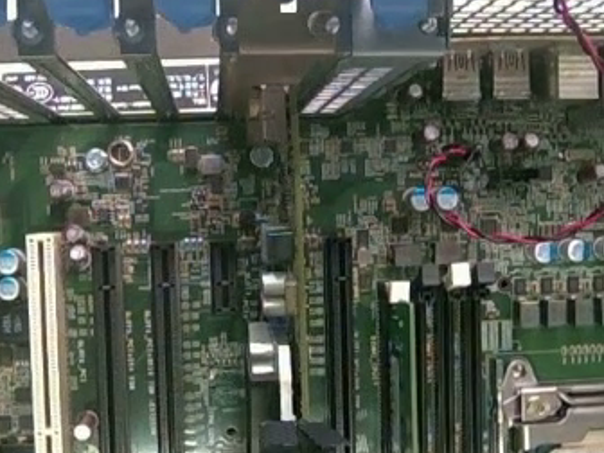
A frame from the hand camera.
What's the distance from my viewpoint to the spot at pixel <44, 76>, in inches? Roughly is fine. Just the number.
6
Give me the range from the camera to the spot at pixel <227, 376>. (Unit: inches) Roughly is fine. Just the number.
10
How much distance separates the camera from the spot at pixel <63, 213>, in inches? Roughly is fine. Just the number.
10
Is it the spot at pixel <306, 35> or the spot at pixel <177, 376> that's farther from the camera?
spot at pixel <177, 376>
